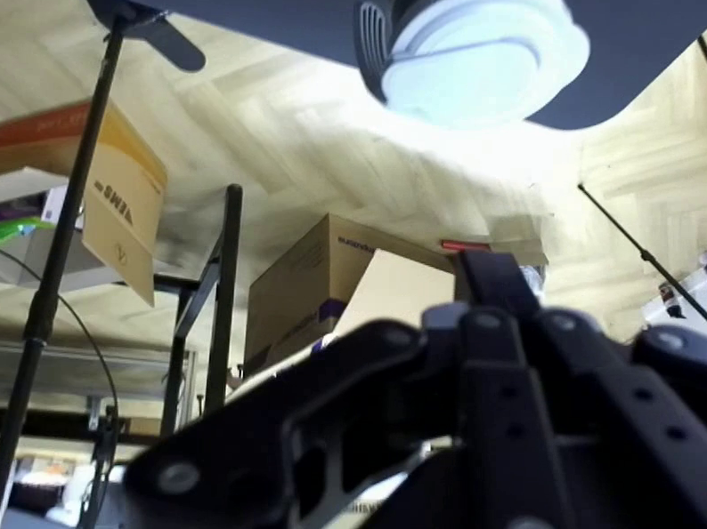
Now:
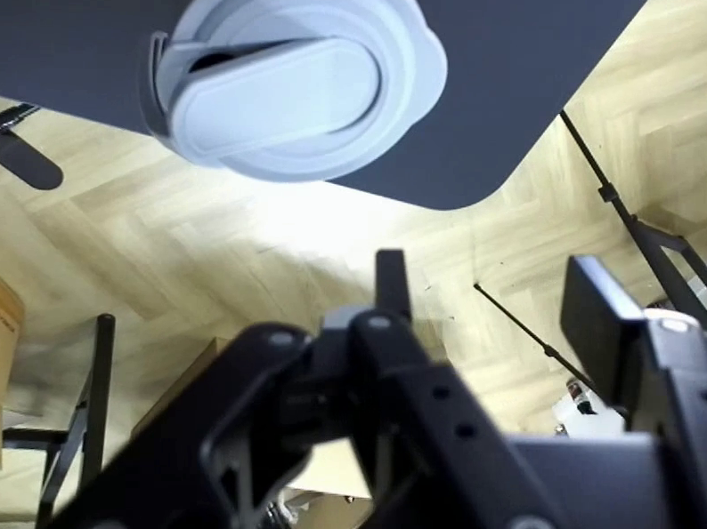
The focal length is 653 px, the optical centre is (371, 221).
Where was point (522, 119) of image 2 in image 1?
[645, 55]
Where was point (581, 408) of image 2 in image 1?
[671, 311]
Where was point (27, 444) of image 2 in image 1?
[163, 288]
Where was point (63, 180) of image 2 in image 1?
[205, 63]
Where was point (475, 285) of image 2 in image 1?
[579, 186]
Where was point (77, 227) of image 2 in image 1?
[214, 106]
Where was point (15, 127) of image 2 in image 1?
[169, 16]
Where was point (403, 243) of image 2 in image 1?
[511, 145]
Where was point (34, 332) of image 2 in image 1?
[174, 195]
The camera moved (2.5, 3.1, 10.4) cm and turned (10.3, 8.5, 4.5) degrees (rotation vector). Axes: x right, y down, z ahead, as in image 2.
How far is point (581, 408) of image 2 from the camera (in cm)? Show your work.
Match in image 1: (671, 311)
Lens distortion: small
With the camera's turn undone = (671, 311) rotated by (-10.3, -8.5, -4.5) degrees = (580, 406)
Parallax in y = 406 − 408 = -2 px, too small to triangulate
Estimated depth ≈ 249.2 cm
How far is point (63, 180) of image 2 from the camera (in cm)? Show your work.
Match in image 1: (205, 63)
Lens distortion: small
With the camera's turn undone = (205, 63) rotated by (-10.3, -8.5, -4.5) degrees = (95, 196)
Parallax in x = 95 − 63 = 32 px
Pixels from centre = 95 − 371 = -276 px
Depth = (focal length × move right − pixels from centre × move ahead) / parallax = (653 × 2.5 − (-276) × 10.4) / 32 = (1632.5 − (-2870.4)) / 32 = 4502.9 / 32 = 140.7 cm
